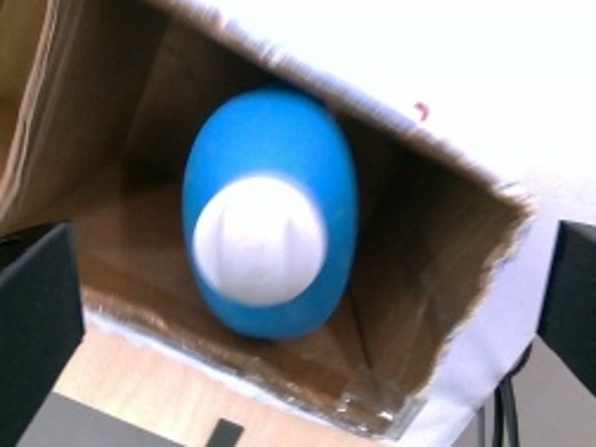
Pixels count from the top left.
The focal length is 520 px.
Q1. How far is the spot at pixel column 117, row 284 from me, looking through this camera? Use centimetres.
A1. Approximately 17.4 centimetres.

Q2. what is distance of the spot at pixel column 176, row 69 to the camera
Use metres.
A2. Maybe 0.296 metres.

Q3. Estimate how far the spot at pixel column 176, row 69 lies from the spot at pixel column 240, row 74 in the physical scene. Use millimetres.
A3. I get 37 millimetres.

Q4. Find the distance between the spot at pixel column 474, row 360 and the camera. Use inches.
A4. Roughly 14.3 inches from the viewpoint.

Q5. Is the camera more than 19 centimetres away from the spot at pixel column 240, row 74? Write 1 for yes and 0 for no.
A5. 1

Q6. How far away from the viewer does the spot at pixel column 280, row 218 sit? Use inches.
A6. 5.1 inches, roughly.

